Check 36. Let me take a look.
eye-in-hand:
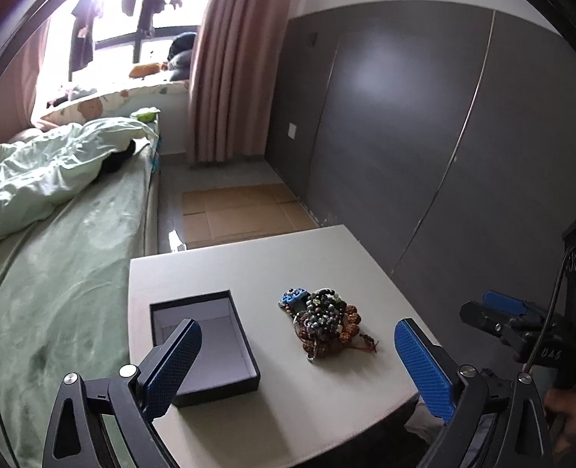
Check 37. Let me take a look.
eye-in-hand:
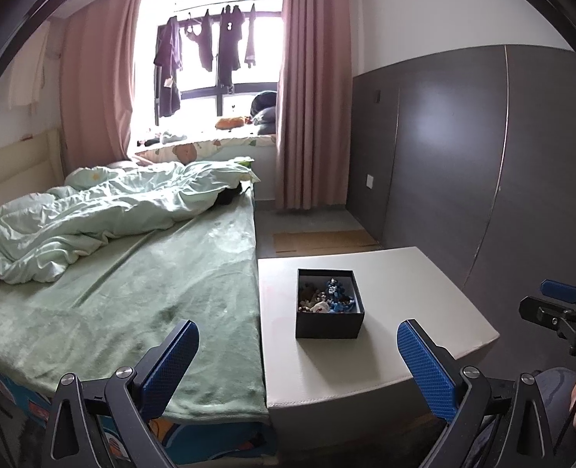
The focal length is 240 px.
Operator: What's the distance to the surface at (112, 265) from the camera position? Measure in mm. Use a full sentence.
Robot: The surface at (112, 265) has a depth from the camera of 503 mm.
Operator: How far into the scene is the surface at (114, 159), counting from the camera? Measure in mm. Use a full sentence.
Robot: The surface at (114, 159) has a depth from the camera of 1534 mm.
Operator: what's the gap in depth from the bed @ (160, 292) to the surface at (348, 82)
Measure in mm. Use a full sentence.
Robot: Seen from the camera, the surface at (348, 82) lies further off than the bed @ (160, 292) by about 1122 mm.
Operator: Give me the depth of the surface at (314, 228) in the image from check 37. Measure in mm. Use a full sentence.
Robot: The camera sees the surface at (314, 228) in the image from check 37 at a depth of 1718 mm.
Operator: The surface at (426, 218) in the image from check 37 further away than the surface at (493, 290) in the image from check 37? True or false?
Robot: True
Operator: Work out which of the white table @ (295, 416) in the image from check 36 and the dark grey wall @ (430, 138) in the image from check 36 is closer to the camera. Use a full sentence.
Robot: The white table @ (295, 416) in the image from check 36 and the dark grey wall @ (430, 138) in the image from check 36 differ in depth, and the closer of them is the white table.
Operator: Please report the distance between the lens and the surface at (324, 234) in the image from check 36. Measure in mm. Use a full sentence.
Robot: Judging by eye, the surface at (324, 234) in the image from check 36 is 476 mm from the camera.
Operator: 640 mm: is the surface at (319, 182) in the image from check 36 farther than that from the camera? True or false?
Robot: True
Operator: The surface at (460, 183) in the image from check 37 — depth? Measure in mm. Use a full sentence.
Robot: The surface at (460, 183) in the image from check 37 sits 743 mm from the camera.
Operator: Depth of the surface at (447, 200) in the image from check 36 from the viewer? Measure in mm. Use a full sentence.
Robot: The distance between the lens and the surface at (447, 200) in the image from check 36 is 576 mm.
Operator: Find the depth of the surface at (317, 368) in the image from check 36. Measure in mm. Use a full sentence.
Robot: Relative to the camera, the surface at (317, 368) in the image from check 36 sits at a depth of 263 mm.
